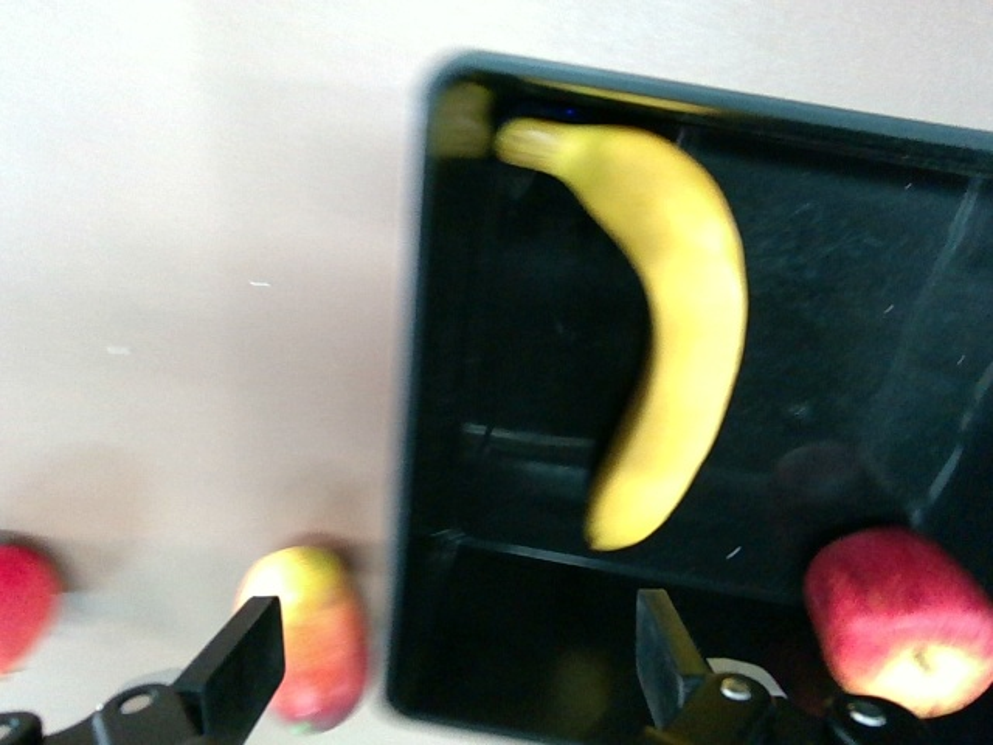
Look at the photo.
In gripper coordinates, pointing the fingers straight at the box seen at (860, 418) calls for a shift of 17.6 centimetres to the right and 3.4 centimetres up.
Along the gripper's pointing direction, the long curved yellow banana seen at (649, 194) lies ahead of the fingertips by 6.7 centimetres.
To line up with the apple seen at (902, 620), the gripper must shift right.
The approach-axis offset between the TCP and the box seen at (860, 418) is 11.5 centimetres.
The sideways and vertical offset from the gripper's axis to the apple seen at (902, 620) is 18.6 centimetres to the right and 5.2 centimetres down.
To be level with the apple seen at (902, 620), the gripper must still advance 9.3 centimetres.
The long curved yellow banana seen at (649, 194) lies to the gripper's right.
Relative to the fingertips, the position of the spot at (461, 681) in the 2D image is lower.
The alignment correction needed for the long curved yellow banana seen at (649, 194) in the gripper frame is 6.4 centimetres to the right and 12.4 centimetres up.
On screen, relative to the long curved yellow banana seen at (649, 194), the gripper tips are lower.
